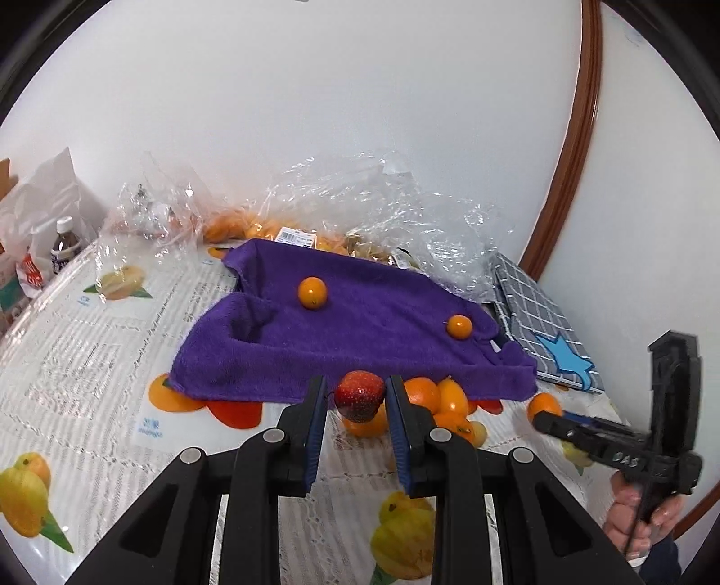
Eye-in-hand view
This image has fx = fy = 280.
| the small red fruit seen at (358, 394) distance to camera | 0.11 m |
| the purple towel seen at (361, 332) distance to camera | 0.29 m |
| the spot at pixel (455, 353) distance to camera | 0.31 m |
